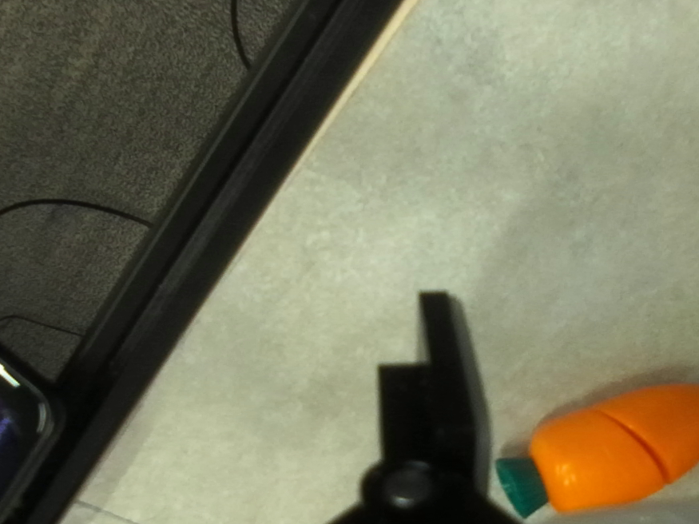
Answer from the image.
[INFO] the orange carrot at (636, 442) camera depth: 26 cm.
[INFO] depth reading for the point at (547, 229): 26 cm.
[INFO] estimated depth of the point at (494, 242): 26 cm.
[INFO] real distance the orange carrot at (636, 442) to the point at (461, 61): 13 cm.
[INFO] estimated depth of the point at (655, 69): 25 cm.
